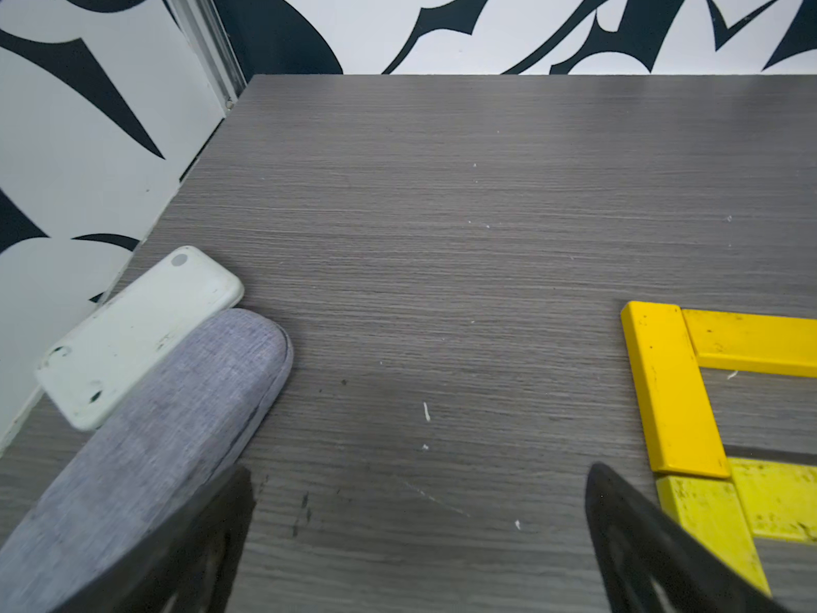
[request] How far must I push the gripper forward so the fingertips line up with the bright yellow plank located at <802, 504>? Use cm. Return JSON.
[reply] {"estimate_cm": 3.6}
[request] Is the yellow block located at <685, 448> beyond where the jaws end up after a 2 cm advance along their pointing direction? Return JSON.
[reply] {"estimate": true}
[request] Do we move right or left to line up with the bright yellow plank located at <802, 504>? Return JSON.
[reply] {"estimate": "right"}
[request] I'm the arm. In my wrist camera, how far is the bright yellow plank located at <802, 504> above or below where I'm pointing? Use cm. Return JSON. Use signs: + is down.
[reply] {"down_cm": 6.3}
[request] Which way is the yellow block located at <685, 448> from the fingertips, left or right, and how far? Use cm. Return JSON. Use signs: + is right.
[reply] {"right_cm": 13.6}
